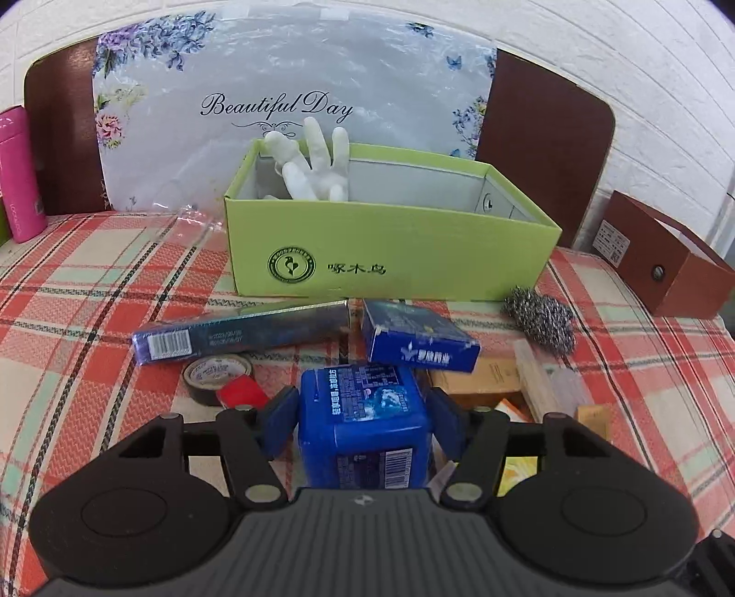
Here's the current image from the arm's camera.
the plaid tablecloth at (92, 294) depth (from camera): 238 millimeters
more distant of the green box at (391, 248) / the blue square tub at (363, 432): the green box
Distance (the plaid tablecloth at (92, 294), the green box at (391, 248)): 269 millimeters
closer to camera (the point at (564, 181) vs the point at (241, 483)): the point at (241, 483)
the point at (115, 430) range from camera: 163 millimeters
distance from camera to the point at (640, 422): 223 millimeters
